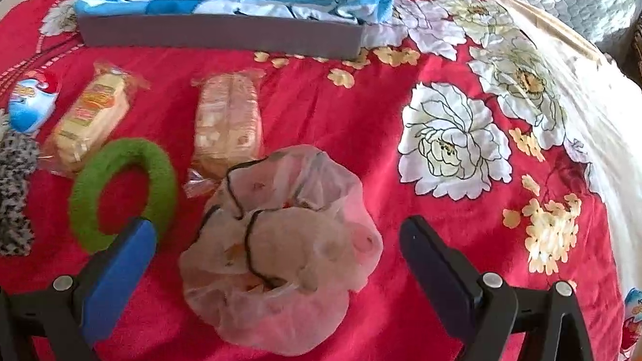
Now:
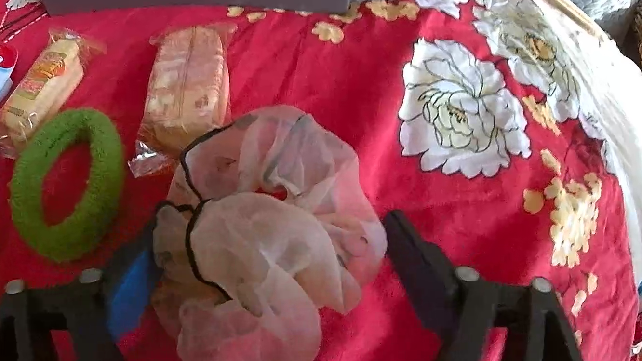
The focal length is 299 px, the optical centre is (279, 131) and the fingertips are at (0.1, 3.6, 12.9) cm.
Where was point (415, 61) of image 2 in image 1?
[413, 104]
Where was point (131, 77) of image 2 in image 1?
[174, 112]
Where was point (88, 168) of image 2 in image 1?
[147, 189]
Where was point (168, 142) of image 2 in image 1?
[216, 171]
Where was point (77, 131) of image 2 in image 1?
[132, 157]
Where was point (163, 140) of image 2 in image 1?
[210, 169]
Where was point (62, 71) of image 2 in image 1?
[112, 103]
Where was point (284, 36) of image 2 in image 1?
[304, 81]
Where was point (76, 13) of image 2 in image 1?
[113, 46]
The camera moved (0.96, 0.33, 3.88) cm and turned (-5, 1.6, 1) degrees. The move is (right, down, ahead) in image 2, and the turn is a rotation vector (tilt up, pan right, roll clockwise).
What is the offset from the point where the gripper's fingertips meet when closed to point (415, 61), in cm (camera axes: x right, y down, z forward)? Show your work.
Same point in image 1: (413, 104)
Lens distortion: too large to triangulate
Estimated depth ≈ 18.2 cm
Right of the camera ≈ 9.1 cm
Down from the camera ≈ -4.7 cm
Offset = (right, down, depth) - fingertips = (9.1, -4.7, 18.2) - (0.1, 3.6, 12.9) = (9.0, -8.3, 5.3) cm
Between the fingers? no
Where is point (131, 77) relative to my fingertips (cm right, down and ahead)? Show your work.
Same point in image 1: (174, 112)
Lens distortion: too large to triangulate
Estimated depth ≈ 17.5 cm
Right of the camera ≈ -9.6 cm
Down from the camera ≈ -3.5 cm
Offset = (right, down, depth) - fingertips = (-9.6, -3.5, 17.5) - (0.1, 3.6, 12.9) = (-9.7, -7.1, 4.6) cm
Between the fingers? no
